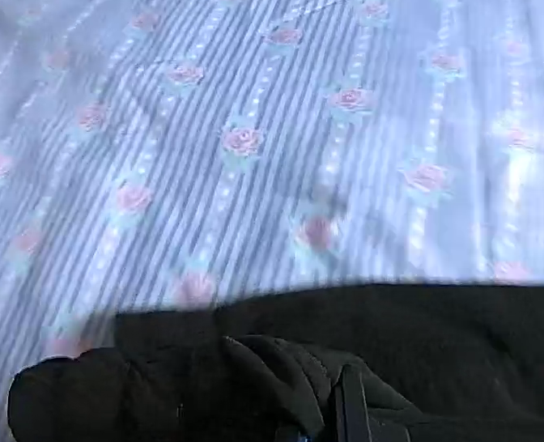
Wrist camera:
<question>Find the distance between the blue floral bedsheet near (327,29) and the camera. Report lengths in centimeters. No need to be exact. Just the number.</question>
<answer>29</answer>
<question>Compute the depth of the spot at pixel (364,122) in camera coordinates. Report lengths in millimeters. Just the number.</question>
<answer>251</answer>
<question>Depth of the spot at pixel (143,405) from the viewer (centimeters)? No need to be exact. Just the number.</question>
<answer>13</answer>
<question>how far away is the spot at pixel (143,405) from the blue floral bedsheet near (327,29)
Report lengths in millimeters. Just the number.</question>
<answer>240</answer>
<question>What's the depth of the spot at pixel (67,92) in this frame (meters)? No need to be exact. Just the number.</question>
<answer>0.28</answer>
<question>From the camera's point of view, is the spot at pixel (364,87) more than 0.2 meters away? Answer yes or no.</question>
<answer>Yes.</answer>
